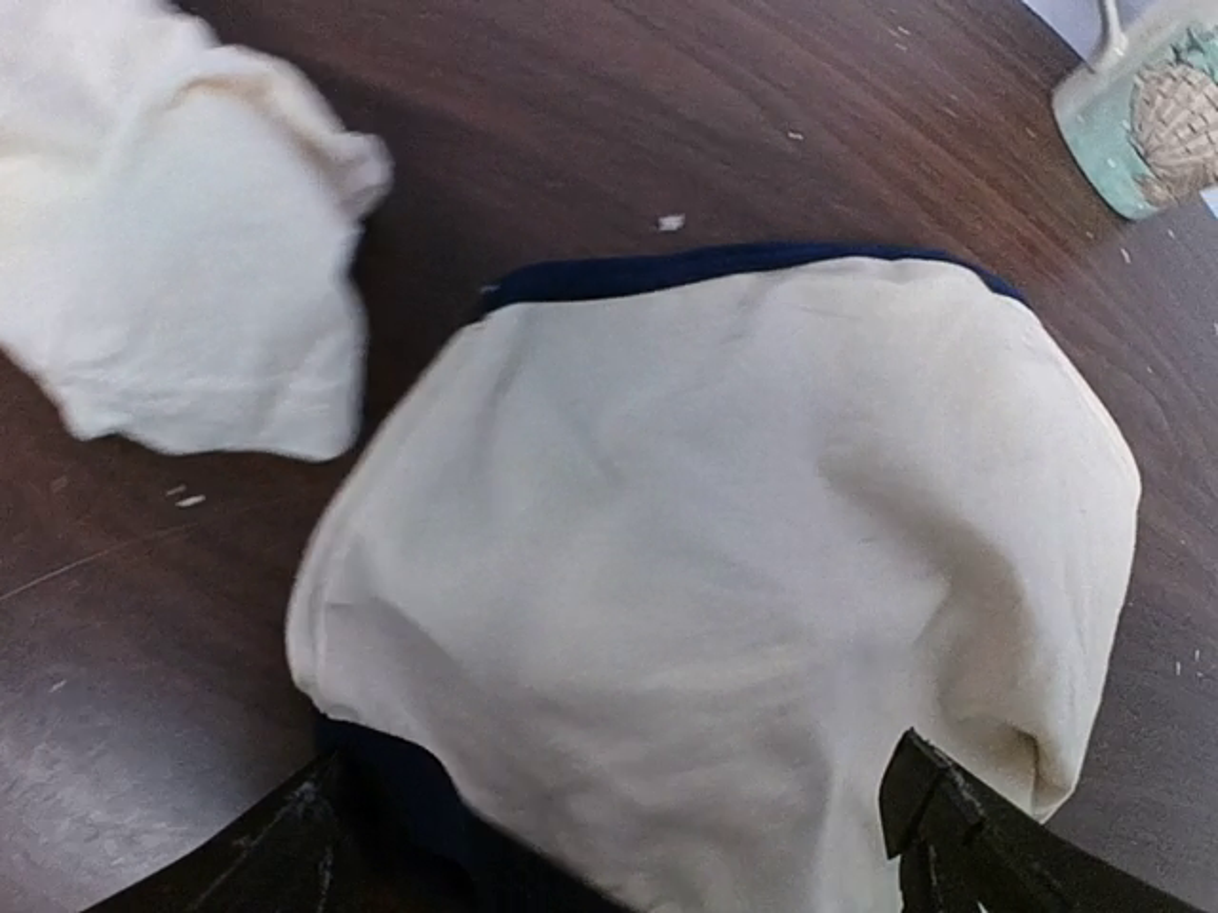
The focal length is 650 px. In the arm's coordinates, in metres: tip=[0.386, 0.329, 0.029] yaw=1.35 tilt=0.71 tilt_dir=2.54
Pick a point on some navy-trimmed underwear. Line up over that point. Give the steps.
Navy-trimmed underwear: pixel (724, 552)
Spot straight below the gripper: (623, 792)
Error right in the image ≈ 0.018 m
Error up in the image ≈ 0.040 m
Image right, in the arm's axes = (cos(yaw), sin(yaw)) = (cos(1.35), sin(1.35)) = (0.219, 0.976)
Image up, in the arm's axes = (-sin(yaw), cos(yaw)) = (-0.976, 0.219)
Move = error right × image right + error up × image up = 0.018 × (0.219, 0.976) + 0.040 × (-0.976, 0.219) = (-0.035, 0.026) m
Target = tip + move = (0.386, 0.329) + (-0.035, 0.026) = (0.351, 0.355) m
Distance to move = √((-0.035)² + 0.026²) = 0.044 m
Lined up already (within 0.02 m)? 0.044 ≥ 0.02, so no
